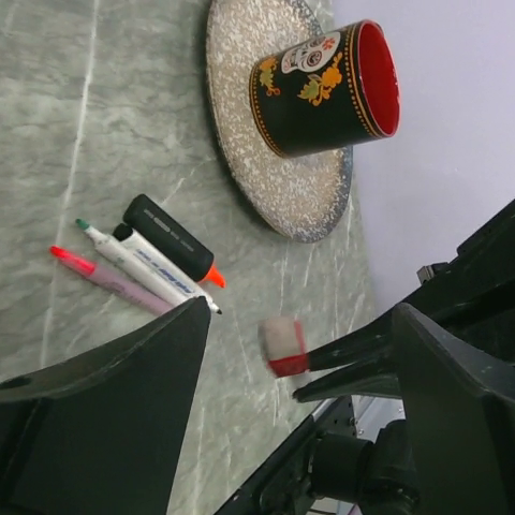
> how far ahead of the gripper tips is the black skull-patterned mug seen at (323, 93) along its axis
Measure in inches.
10.0 in
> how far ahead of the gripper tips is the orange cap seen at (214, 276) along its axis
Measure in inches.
4.7 in
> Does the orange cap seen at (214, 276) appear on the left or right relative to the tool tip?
Left
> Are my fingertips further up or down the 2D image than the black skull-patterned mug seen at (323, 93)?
Down
